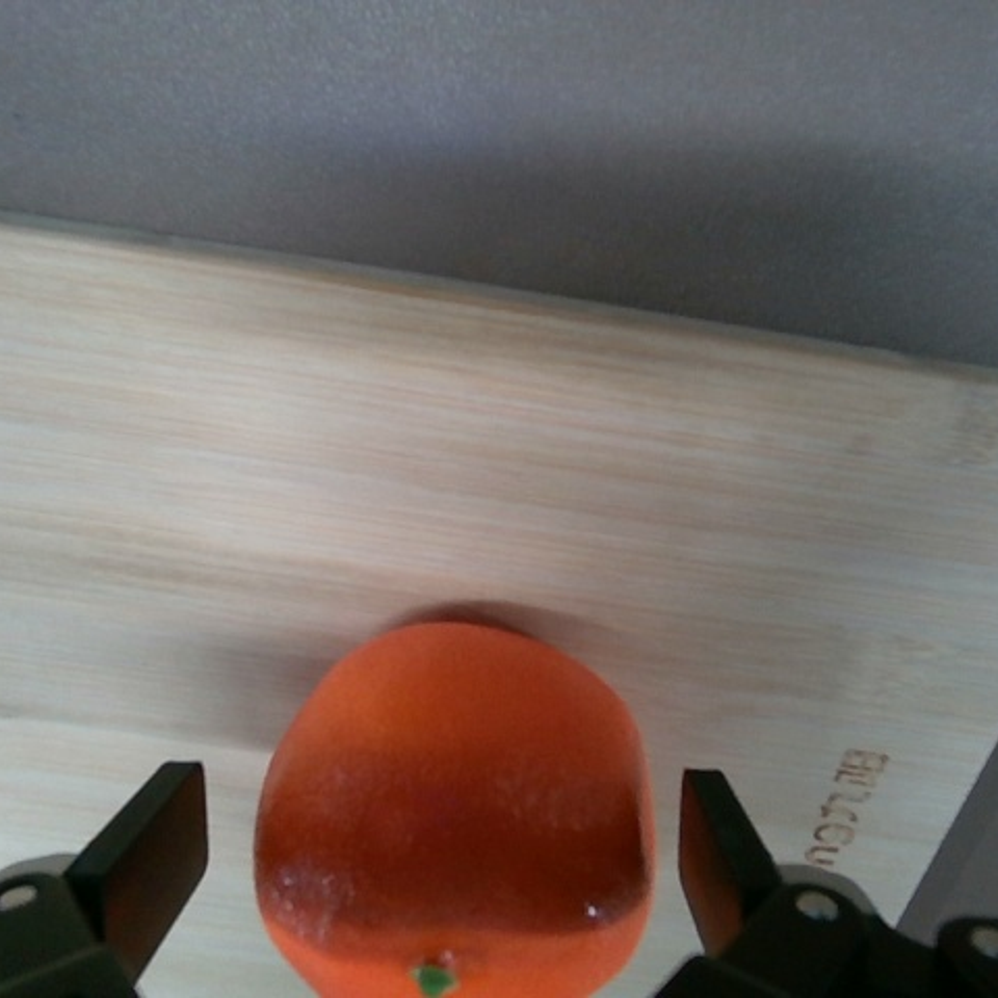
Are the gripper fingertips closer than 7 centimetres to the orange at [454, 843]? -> Yes
